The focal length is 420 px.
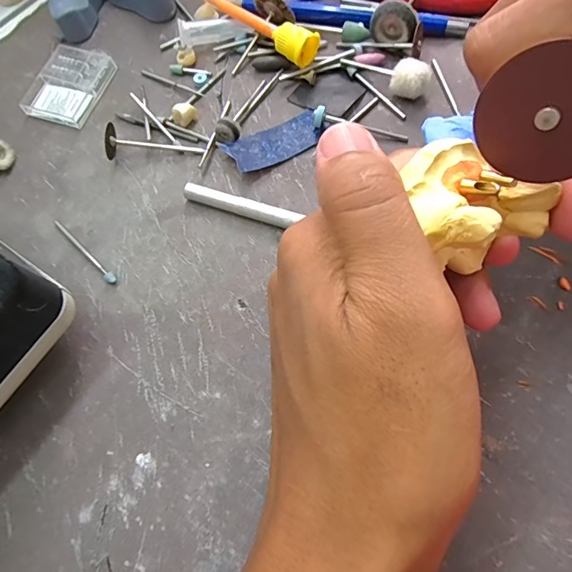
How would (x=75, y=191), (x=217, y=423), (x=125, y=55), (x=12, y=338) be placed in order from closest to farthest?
(x=12, y=338) < (x=217, y=423) < (x=75, y=191) < (x=125, y=55)

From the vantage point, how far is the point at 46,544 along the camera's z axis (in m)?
0.155

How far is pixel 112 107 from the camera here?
224 millimetres

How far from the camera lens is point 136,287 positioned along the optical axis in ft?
0.618

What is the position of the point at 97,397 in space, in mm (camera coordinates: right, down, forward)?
(-77, 45, 172)

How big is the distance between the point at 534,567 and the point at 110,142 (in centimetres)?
24.5

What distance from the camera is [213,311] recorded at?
0.600ft

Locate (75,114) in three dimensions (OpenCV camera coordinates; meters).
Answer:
(-0.110, -0.089, 0.221)

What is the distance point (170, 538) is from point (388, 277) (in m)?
0.127

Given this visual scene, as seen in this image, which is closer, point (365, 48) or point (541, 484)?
point (541, 484)

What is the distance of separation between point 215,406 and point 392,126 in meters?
0.157

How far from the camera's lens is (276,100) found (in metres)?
0.220

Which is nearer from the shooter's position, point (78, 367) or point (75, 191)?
point (78, 367)

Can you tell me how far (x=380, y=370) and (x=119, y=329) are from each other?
12.9cm

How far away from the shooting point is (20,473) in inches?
6.42

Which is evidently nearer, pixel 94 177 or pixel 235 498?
pixel 235 498

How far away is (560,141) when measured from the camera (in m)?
0.102

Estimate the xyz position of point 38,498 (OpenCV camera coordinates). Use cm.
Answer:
(-9.3, 8.0, 15.9)

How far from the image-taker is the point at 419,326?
3.58 inches

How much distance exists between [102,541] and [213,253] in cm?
11.9

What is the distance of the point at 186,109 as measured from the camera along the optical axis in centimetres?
21.2

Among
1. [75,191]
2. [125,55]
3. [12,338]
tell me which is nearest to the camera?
[12,338]

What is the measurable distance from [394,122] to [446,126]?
3.1cm
